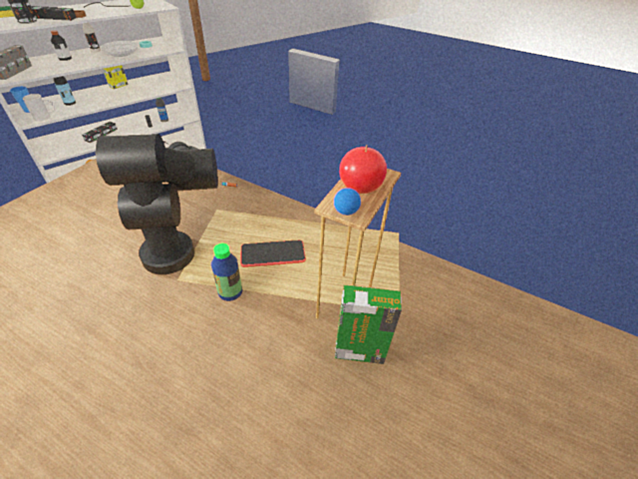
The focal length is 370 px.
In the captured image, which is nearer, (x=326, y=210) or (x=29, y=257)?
(x=326, y=210)

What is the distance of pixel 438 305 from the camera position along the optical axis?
80.3 centimetres

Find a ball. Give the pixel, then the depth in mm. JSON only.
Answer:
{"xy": [347, 202], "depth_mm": 518}

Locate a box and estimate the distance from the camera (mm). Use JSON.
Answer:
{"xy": [367, 323], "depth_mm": 613}

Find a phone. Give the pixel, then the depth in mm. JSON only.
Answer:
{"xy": [272, 253], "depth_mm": 884}

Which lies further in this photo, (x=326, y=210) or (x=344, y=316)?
(x=344, y=316)

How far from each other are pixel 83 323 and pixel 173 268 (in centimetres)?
20.0

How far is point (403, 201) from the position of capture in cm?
208.0

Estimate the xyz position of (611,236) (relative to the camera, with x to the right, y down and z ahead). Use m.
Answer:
(1.535, -0.018, 1.933)

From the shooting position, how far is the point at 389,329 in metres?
0.618

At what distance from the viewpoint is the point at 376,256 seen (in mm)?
762

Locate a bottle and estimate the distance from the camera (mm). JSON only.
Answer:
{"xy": [226, 273], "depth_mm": 730}

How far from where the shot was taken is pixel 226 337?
728mm

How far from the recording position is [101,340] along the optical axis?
714 millimetres

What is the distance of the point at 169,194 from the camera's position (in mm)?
736

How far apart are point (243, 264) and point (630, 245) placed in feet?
6.706

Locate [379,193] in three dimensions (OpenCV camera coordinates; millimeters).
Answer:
(96, -74, 589)

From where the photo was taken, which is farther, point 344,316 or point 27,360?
point 27,360

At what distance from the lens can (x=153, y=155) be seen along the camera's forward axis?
655 mm

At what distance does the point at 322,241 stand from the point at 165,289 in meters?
0.407

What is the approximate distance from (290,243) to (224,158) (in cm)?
160.0
